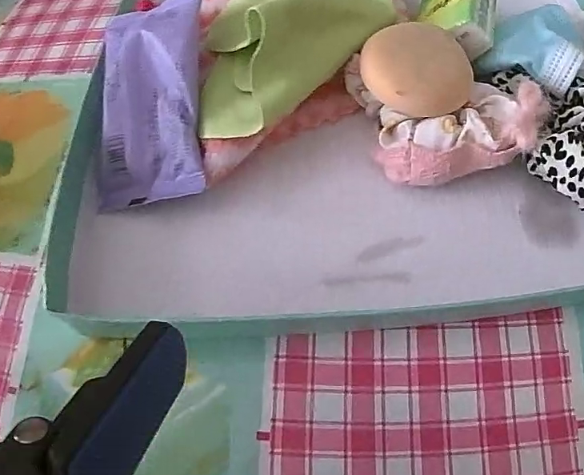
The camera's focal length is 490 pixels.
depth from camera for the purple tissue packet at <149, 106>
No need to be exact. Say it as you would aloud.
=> Twenty-two centimetres.
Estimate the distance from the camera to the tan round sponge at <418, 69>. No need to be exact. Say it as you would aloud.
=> Twenty centimetres.
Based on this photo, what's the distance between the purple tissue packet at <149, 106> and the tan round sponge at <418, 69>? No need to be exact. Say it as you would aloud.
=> Twelve centimetres.
